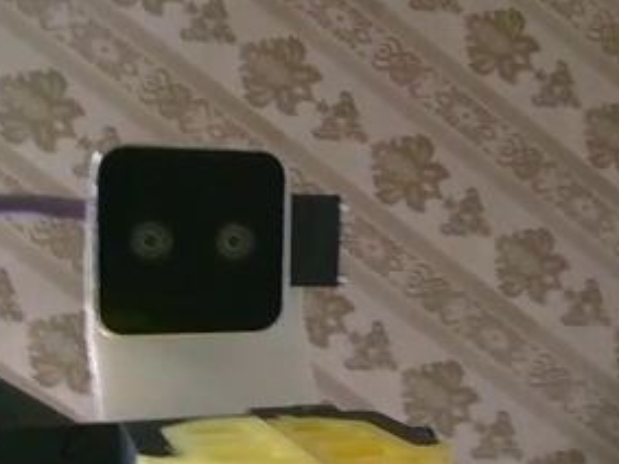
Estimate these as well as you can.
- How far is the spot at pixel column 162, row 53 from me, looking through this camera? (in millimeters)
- 723 mm.
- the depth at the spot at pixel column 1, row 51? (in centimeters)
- 71.0 cm.
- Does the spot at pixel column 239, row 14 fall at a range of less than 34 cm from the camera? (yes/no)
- No.
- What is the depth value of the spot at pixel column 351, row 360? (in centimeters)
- 71.8 cm.
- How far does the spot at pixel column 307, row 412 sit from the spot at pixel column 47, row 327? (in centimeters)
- 55.9 cm.
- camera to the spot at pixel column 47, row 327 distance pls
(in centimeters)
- 69.7 cm.
